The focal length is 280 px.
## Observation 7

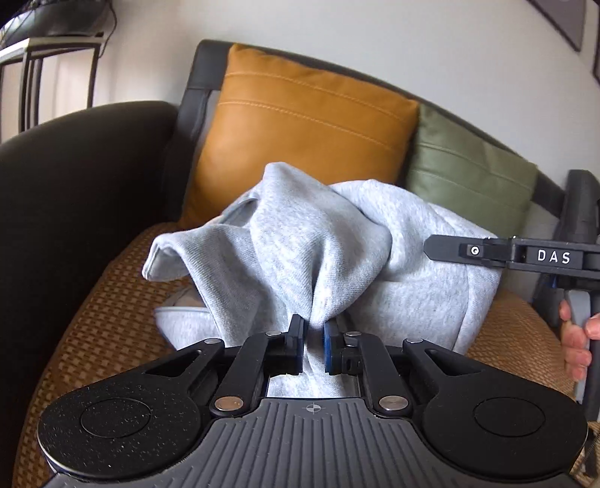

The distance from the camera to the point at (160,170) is 55 cm.
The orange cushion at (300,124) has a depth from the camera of 45 cm.
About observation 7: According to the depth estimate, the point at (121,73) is 54 cm from the camera.
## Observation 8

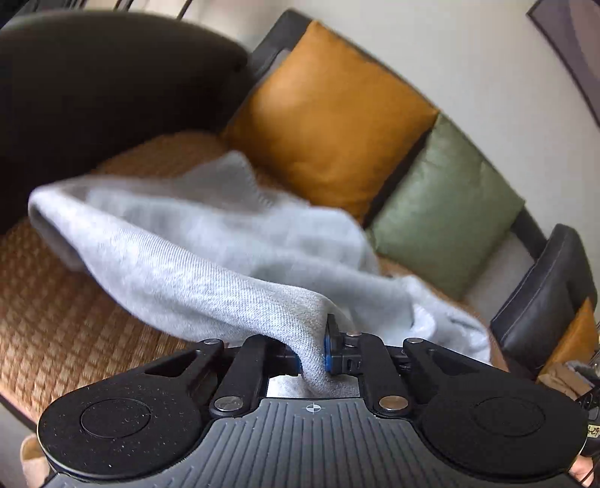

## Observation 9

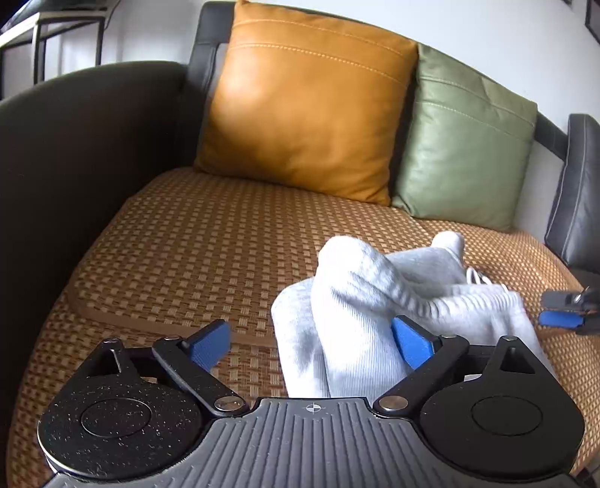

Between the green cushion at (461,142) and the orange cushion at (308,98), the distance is 35 cm.
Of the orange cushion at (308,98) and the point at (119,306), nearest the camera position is the point at (119,306).
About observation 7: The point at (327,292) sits 13 cm from the camera.
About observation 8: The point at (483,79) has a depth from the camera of 65 cm.
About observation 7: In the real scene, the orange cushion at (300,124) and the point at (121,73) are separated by 60 cm, point to point.
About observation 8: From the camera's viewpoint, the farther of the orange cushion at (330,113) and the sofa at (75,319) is the orange cushion.
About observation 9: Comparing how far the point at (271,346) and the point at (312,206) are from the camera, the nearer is the point at (271,346).
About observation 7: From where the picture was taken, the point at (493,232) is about 56 cm away.
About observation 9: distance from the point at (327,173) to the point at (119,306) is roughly 44 cm
